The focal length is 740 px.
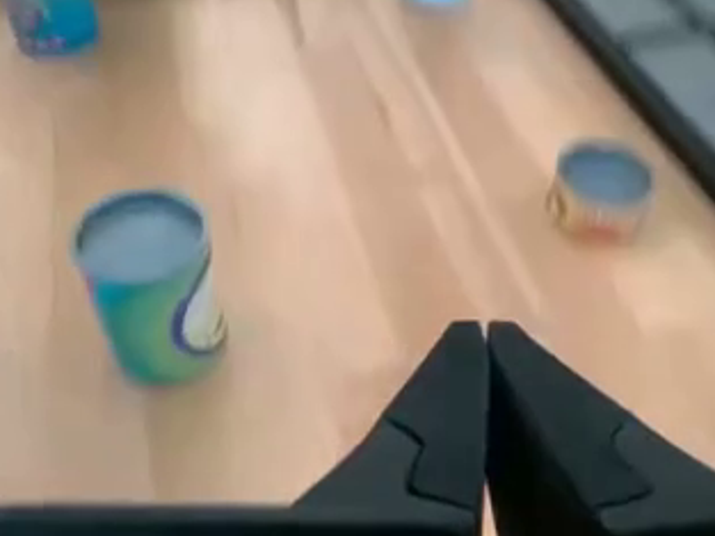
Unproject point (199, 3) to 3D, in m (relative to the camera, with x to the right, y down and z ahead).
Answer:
(-0.140, -0.238, 0.662)

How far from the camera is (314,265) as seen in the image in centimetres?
46.1

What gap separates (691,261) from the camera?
46.4 centimetres

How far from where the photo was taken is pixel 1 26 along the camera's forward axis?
63.5 centimetres

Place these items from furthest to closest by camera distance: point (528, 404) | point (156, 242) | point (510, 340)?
point (156, 242) → point (510, 340) → point (528, 404)

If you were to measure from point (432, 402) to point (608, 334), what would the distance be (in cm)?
37.6

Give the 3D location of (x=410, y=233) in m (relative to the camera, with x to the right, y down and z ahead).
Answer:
(0.035, -0.023, 0.480)

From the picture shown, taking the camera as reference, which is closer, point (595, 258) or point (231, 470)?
point (231, 470)

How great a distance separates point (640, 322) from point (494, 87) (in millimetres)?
241

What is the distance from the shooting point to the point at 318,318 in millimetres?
436

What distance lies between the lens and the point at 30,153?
52.8 centimetres

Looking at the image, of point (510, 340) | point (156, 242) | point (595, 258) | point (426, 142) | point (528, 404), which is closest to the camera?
point (528, 404)

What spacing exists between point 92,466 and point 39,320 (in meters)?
0.102

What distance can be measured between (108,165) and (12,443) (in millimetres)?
210

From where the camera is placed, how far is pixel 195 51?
0.613 m

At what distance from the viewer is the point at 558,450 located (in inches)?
2.67

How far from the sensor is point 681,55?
6.881 feet

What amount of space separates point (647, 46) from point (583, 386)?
2320mm

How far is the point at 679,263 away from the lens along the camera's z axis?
0.463 meters

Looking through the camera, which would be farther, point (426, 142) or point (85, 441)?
point (426, 142)

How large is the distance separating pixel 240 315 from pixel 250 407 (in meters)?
0.060

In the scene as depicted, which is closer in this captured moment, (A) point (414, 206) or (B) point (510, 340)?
(B) point (510, 340)

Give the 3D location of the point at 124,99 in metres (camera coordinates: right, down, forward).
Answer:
(-0.176, -0.129, 0.570)
